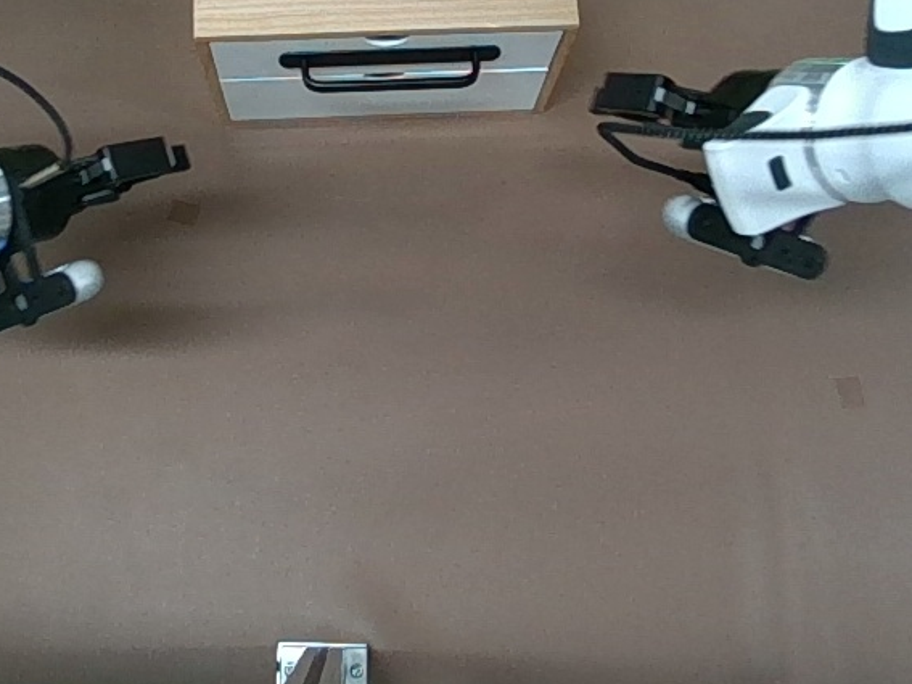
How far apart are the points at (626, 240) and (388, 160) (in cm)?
26.5
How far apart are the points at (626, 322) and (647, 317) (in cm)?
2.2
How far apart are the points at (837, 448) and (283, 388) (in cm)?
54.8
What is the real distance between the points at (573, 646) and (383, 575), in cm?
18.5
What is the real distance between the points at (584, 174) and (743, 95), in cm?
44.3
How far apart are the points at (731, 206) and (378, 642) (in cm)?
55.8
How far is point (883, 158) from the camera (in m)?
0.568
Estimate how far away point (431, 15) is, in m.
0.946
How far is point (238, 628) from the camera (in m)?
0.980
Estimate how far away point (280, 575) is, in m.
0.992
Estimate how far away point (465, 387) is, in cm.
105.1
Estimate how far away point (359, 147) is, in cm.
113.7
